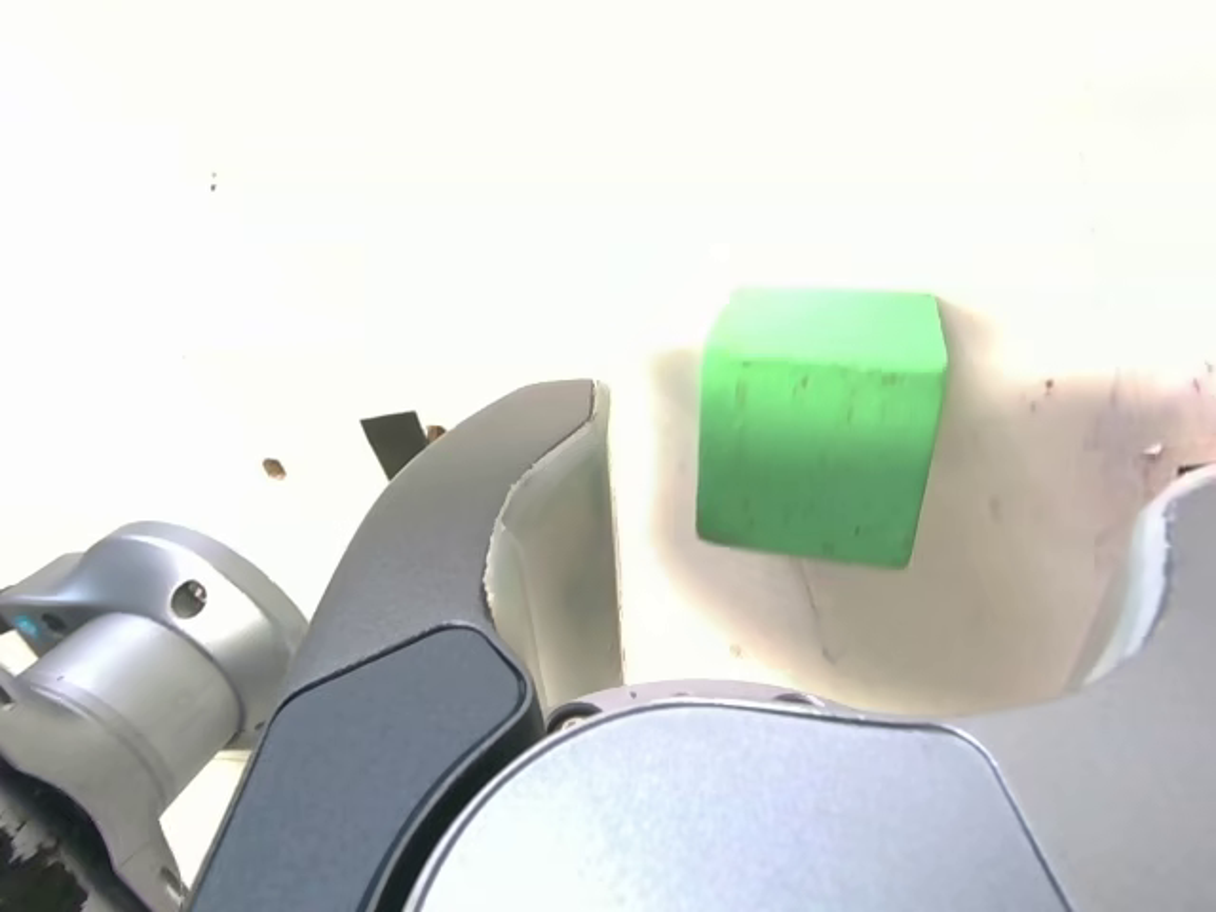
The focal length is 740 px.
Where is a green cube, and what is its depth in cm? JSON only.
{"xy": [821, 380], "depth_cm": 12.0}
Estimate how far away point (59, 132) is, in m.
0.193
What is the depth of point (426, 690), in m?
0.068
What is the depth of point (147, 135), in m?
0.185
